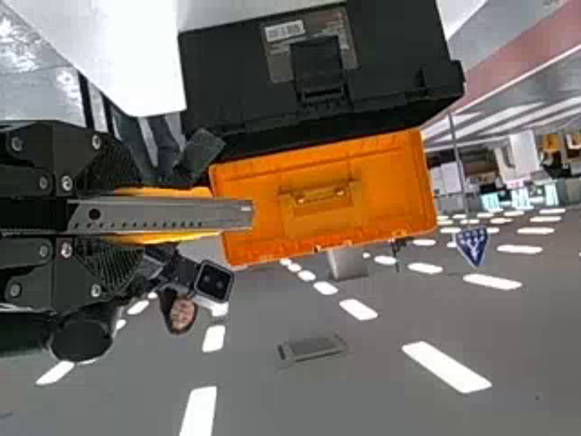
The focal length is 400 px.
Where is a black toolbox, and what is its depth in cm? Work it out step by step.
Position in the image: (307, 77)
Endpoints: (187, 99), (448, 52)
Apparent size = √((448 - 187)² + (99 - 52)²) = 265 px
Actual size ≈ 32.7 cm
Depth = focal length · actual size / apparent size = 400 · 32.7 / 265 = 49.4 cm
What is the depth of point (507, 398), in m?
3.054
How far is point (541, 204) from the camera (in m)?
9.729
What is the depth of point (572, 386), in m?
3.058
